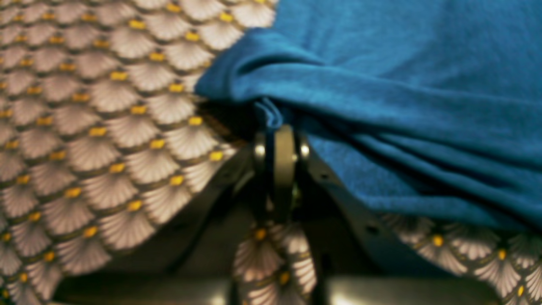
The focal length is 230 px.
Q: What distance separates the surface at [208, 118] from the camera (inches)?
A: about 6.0 in
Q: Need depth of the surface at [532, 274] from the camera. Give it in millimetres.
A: about 126 mm
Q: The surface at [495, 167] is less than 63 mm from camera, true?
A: no
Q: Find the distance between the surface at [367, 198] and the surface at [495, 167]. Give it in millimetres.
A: about 72 mm
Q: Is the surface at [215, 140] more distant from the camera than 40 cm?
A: no
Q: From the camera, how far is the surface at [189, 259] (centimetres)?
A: about 5.5 cm
